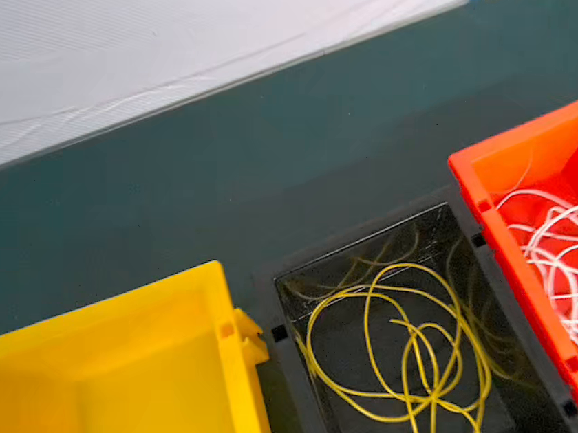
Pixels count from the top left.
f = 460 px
[request] how far apart the surface at (303, 285) and the surface at (409, 400)
[reply] Measured point to point, the surface at (303, 285) and the surface at (409, 400) are 93mm apart.
[request] Tell me: the surface at (386, 183) or the surface at (303, 285), which is nearer the camera?
[reply] Between the surface at (386, 183) and the surface at (303, 285), the one more in the foreground is the surface at (303, 285).
[request] The surface at (513, 271) is how far from the camera?
[reply] Seen from the camera, the surface at (513, 271) lies at a depth of 216mm.
[request] Which is at a greater distance from the camera, the surface at (479, 264) or the surface at (409, 400)?
[reply] As for the surface at (479, 264) and the surface at (409, 400), the farther away is the surface at (409, 400).
[request] What's the 3D distance the surface at (513, 271) to the surface at (386, 183)?
[reply] The Euclidean distance from the surface at (513, 271) to the surface at (386, 183) measures 138mm.
[request] Estimate how far from the lens the surface at (566, 205) is.
[reply] The estimated depth of the surface at (566, 205) from the camera is 292mm.
